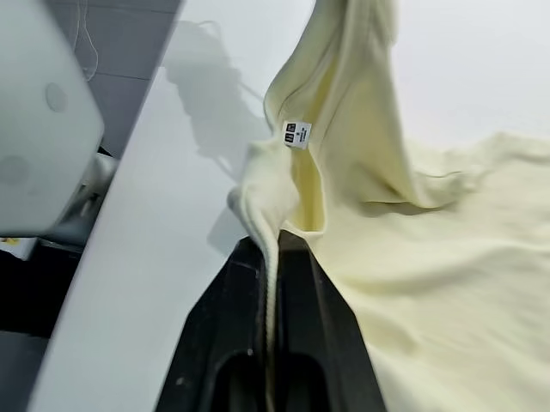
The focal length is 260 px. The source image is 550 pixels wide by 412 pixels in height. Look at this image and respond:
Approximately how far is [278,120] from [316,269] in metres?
0.096

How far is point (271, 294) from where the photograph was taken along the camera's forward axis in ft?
0.211

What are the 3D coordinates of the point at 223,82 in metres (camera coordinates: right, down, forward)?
(-0.066, -0.179, 0.339)

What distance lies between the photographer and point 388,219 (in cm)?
26.0

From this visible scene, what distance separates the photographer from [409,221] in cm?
26.1

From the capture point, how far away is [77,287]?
0.250 m

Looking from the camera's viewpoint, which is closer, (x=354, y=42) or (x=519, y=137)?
(x=354, y=42)

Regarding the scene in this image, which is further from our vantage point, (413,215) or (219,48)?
(219,48)

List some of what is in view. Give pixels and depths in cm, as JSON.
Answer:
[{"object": "small sewn label", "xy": [296, 132], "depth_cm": 13.8}]

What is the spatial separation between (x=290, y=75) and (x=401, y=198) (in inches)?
7.03

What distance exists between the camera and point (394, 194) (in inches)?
10.10

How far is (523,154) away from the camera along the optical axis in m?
0.292

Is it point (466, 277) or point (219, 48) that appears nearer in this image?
point (466, 277)

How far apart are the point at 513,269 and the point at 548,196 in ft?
0.336

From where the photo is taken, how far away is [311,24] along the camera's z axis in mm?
131

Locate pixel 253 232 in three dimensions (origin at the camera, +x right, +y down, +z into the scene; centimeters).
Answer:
(-0.6, 0.3, 7.2)

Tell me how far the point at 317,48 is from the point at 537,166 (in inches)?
12.35

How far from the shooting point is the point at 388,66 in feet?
0.496
